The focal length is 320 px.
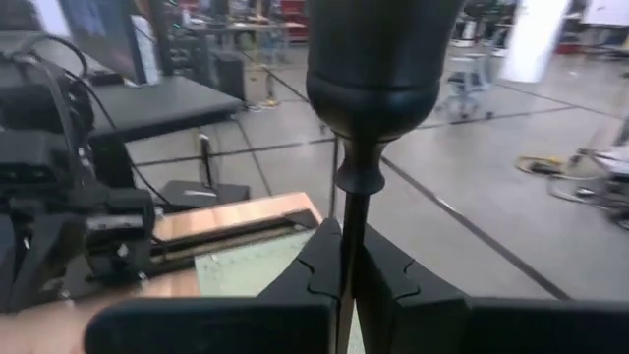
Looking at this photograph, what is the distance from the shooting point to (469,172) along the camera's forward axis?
2729 millimetres

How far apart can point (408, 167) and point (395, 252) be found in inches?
111.02

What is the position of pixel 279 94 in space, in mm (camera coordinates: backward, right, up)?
(-4501, -491, 1174)

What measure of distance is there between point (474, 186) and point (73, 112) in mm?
2675

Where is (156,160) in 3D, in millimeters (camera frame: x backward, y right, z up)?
(-2765, -1367, 153)

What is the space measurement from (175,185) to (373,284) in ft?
6.91

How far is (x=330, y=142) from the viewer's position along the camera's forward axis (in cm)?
321.3

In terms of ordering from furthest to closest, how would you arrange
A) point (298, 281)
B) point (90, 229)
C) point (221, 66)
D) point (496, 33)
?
point (496, 33), point (221, 66), point (90, 229), point (298, 281)

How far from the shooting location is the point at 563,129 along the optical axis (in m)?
3.63

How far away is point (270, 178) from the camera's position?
255.6 cm

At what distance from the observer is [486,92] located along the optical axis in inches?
190.33

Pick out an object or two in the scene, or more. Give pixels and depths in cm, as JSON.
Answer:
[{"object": "cup", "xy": [378, 59], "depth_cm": 6.5}]

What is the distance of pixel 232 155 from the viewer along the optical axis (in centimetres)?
288.3

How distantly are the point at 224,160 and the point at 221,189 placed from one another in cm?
86.7

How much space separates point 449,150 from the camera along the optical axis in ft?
10.17

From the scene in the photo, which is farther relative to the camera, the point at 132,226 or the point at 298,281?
the point at 132,226

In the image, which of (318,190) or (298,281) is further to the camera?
(318,190)

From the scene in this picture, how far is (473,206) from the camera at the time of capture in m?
2.29
